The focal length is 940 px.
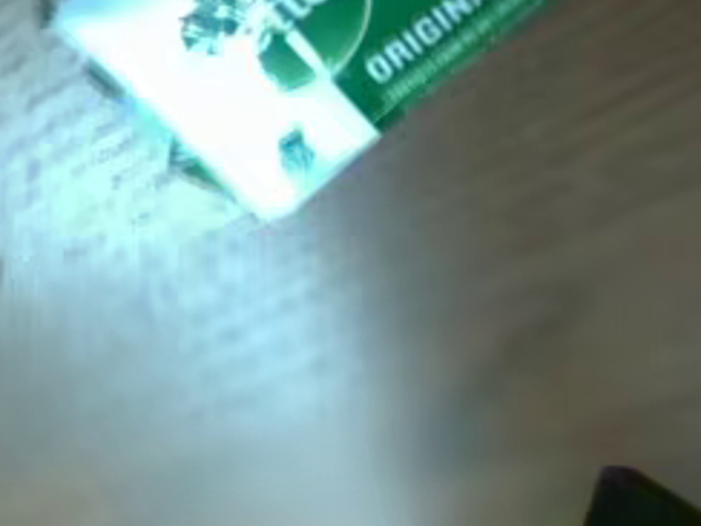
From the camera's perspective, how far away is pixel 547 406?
0.250m

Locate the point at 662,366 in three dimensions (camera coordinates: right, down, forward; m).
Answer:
(0.075, 0.025, 0.252)

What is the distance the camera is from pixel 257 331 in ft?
0.678

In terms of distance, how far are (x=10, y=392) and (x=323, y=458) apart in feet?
0.265

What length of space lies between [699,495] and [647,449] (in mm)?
32

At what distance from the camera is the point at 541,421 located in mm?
252

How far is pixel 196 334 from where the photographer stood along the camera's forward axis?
202 millimetres

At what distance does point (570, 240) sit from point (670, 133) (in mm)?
30

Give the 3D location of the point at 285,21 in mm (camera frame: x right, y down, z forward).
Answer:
(-9, -34, 130)

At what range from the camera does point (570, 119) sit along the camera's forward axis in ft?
0.642

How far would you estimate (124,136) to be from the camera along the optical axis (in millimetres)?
168

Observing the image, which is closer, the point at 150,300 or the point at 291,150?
the point at 291,150

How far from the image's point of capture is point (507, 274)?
21.7cm

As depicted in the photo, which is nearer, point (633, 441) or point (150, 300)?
point (150, 300)

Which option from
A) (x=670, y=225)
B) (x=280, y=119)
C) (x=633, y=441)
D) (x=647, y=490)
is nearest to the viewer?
(x=647, y=490)

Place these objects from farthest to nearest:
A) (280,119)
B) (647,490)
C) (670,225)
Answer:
(670,225) → (280,119) → (647,490)

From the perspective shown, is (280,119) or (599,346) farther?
(599,346)

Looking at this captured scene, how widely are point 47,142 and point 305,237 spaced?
0.057 meters

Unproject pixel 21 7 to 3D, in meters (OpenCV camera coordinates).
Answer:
(-0.055, -0.043, 0.147)

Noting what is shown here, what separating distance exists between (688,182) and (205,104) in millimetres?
121

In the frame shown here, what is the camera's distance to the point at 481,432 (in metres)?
0.248

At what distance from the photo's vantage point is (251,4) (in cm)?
12.7

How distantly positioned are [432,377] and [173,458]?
6.5 centimetres
